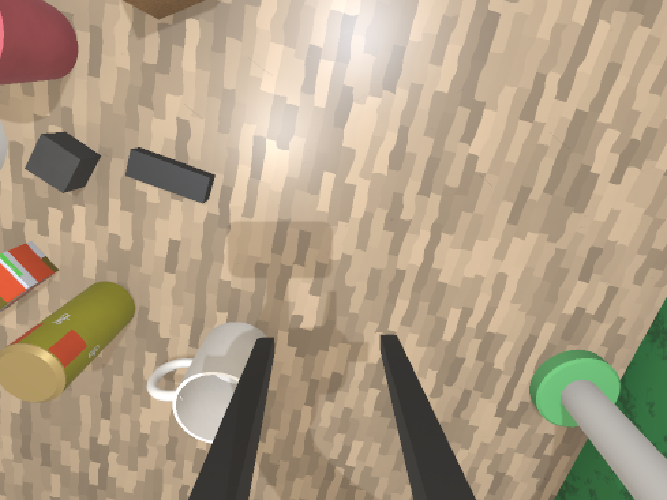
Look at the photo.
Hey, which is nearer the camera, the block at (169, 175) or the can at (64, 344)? That would be the can.
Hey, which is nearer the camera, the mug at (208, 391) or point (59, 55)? That would be point (59, 55).
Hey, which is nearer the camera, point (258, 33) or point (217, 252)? That would be point (258, 33).
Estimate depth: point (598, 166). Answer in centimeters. Estimated at 40.5 cm.
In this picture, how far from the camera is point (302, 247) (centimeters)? About 42.7 cm from the camera.
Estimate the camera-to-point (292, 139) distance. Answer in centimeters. Around 39.6 cm.
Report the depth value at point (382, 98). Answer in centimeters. Around 38.6 cm.
